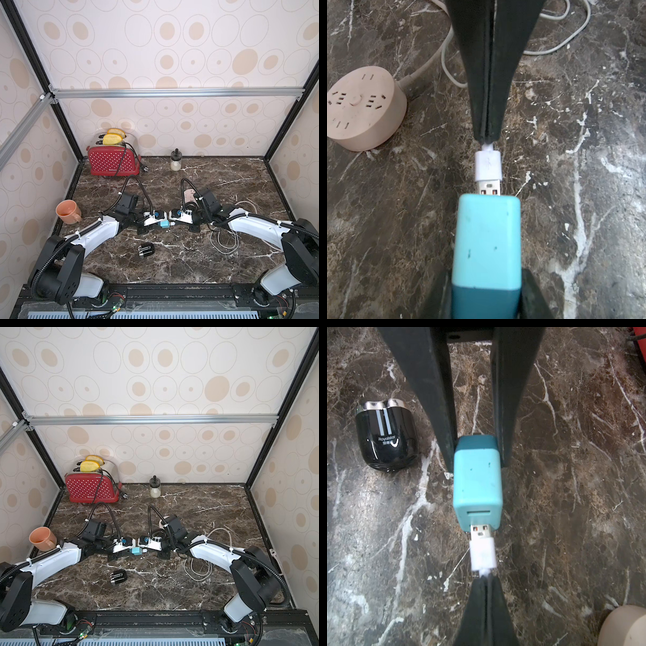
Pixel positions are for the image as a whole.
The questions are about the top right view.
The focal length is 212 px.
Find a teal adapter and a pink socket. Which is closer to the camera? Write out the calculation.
Teal adapter: pixel (487, 232), depth ≈ 7.9 cm
Pink socket: pixel (361, 108), depth ≈ 24.4 cm
Compare the depths: 7.9 < 24.4
Answer: teal adapter
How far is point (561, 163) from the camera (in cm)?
20.2
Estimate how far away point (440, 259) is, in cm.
19.0
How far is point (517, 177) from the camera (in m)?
0.205
